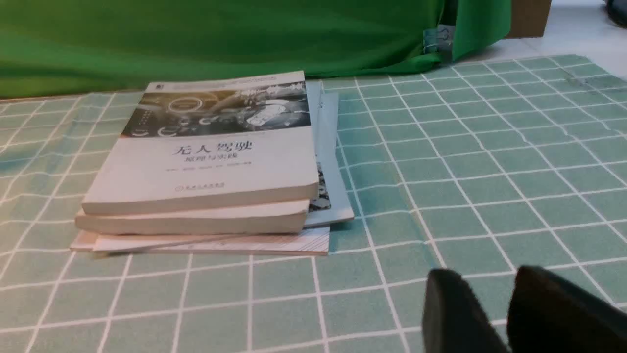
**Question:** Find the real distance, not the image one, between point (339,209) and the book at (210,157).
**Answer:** That's roughly 11.4 cm.

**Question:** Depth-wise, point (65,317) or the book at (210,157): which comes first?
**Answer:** Pretty sure it's point (65,317).

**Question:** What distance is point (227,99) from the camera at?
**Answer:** 45.1 cm or so.

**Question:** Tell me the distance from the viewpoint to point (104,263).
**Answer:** About 33.9 cm from the camera.

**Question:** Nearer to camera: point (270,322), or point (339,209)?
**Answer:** Point (270,322), I think.

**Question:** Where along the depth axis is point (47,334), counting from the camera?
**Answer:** Estimated at 29.1 cm.

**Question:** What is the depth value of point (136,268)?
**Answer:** The depth is 33.2 cm.

